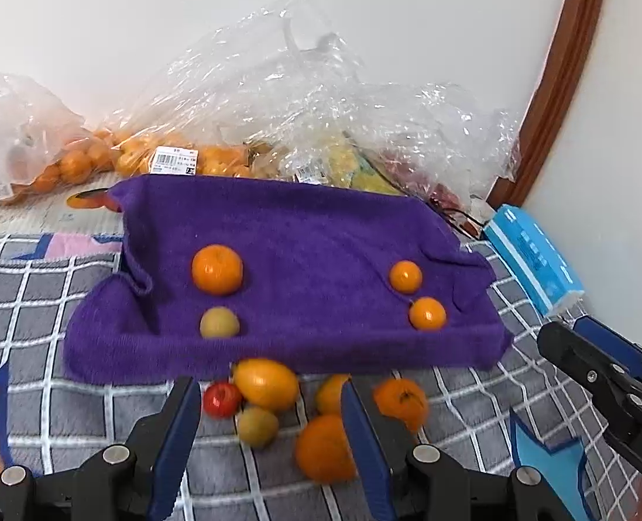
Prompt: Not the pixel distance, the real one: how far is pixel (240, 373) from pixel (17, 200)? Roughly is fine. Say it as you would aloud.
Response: thirty-three centimetres

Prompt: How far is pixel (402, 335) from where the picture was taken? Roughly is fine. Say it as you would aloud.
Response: twenty-six centimetres

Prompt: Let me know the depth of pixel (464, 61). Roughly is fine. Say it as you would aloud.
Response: fifty-one centimetres

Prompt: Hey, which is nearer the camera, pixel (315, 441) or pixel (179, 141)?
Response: pixel (315, 441)

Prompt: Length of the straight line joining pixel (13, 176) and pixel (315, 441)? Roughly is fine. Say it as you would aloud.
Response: thirty-one centimetres

